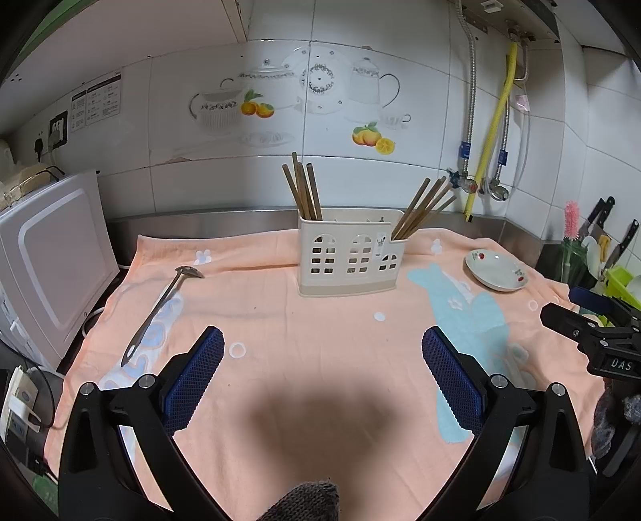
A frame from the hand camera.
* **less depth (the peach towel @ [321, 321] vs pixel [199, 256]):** the peach towel @ [321, 321]
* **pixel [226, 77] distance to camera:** 0.349 m
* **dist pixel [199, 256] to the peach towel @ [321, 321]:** 0.298 m
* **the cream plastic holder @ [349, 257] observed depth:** 0.407 m
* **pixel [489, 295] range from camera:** 0.459 m
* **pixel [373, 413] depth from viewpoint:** 0.244 m
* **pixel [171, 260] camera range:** 0.465 m
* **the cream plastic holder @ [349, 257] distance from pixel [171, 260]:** 0.376 m
